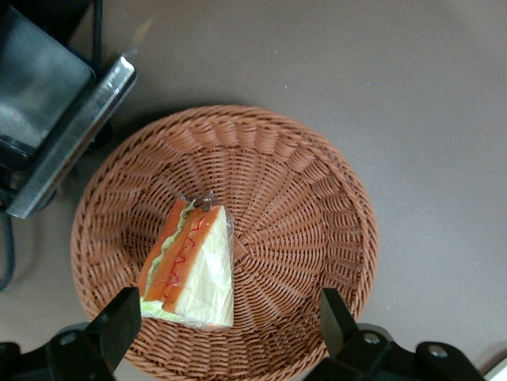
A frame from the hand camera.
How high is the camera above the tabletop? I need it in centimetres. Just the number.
33.1
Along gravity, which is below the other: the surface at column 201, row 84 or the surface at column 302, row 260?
surface at column 201, row 84
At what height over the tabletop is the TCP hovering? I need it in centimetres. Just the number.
18.1
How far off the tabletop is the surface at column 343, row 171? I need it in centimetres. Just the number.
5.5
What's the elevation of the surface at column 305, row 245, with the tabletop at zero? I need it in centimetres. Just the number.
2.0
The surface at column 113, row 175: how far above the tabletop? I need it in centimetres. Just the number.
5.1
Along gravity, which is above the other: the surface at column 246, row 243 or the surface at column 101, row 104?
surface at column 101, row 104
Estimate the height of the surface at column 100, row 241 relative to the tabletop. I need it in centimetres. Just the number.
4.1
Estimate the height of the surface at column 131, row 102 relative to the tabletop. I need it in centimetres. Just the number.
0.0
